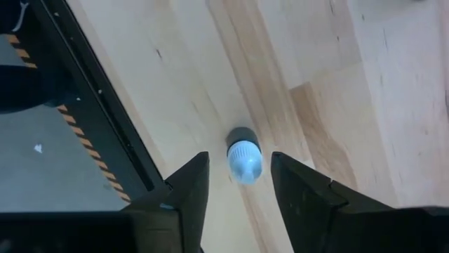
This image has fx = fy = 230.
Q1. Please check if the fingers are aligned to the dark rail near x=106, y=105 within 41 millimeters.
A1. no

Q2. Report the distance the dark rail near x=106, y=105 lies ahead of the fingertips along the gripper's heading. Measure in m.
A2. ~0.040 meters

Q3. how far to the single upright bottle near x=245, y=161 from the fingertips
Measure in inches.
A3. ~0.3 inches

